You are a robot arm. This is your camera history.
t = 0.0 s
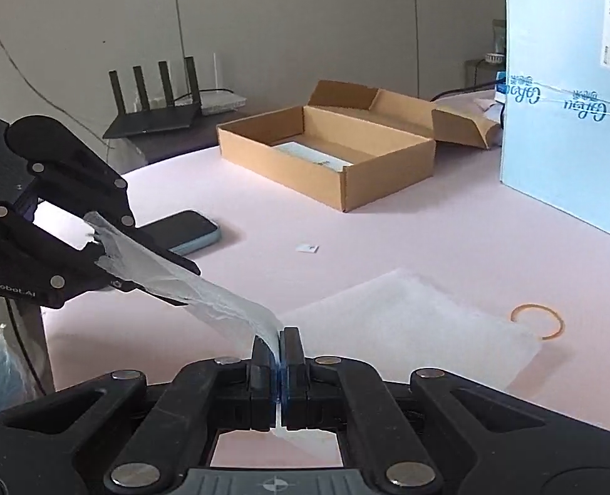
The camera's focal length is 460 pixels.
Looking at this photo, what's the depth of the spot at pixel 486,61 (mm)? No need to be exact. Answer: The range from the camera to the spot at pixel 486,61 is 2321 mm.
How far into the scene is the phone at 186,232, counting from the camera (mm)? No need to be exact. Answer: Measured from the camera, the phone at 186,232 is 471 mm away.
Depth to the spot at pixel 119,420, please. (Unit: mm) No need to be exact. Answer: The camera is separated from the spot at pixel 119,420 by 77 mm.
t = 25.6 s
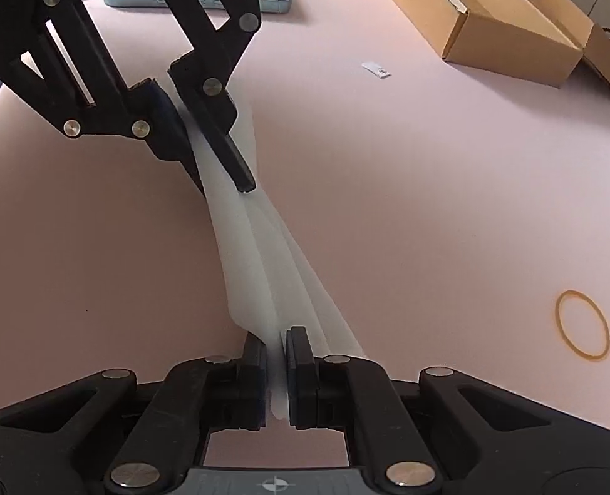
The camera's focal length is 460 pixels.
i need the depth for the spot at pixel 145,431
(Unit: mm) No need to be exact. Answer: The distance between the lens and the spot at pixel 145,431 is 68 mm.
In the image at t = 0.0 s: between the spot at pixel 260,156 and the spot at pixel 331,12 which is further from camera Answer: Comparing the spot at pixel 260,156 with the spot at pixel 331,12, the object at greater depth is the spot at pixel 331,12.
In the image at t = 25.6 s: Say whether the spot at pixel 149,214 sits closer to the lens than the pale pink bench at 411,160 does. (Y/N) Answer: Y
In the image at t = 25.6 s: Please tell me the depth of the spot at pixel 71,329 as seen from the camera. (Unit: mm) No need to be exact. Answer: The spot at pixel 71,329 appears at a camera distance of 160 mm.
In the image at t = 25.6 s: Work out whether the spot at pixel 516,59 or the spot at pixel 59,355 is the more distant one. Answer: Comparing the spot at pixel 516,59 with the spot at pixel 59,355, the object at greater depth is the spot at pixel 516,59.
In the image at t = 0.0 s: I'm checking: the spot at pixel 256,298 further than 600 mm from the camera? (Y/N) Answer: N
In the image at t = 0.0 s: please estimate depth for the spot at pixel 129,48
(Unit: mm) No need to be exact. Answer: The estimated depth of the spot at pixel 129,48 from the camera is 1464 mm.
